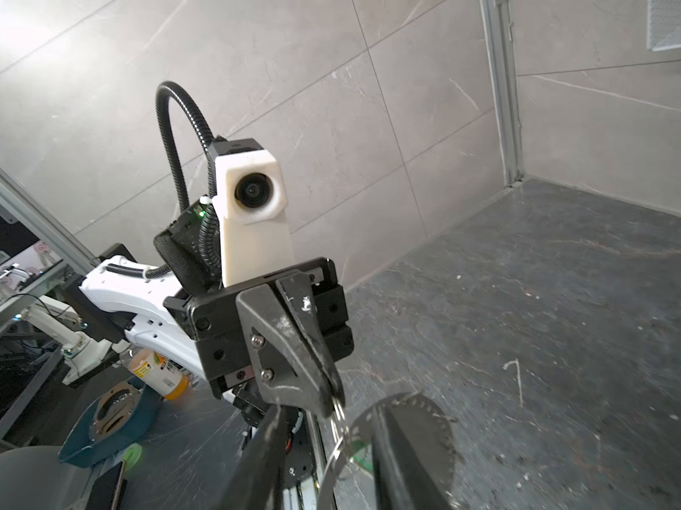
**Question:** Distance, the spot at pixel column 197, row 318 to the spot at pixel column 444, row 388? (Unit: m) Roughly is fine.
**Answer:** 0.43 m

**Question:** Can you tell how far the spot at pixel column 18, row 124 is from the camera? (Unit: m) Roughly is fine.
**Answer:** 0.49 m

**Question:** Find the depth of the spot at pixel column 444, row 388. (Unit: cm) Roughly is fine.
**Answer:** 46 cm

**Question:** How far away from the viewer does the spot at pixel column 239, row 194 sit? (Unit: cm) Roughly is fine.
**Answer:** 15 cm

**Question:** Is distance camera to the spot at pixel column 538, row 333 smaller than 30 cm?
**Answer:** no

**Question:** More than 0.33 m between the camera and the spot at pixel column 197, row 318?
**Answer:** no

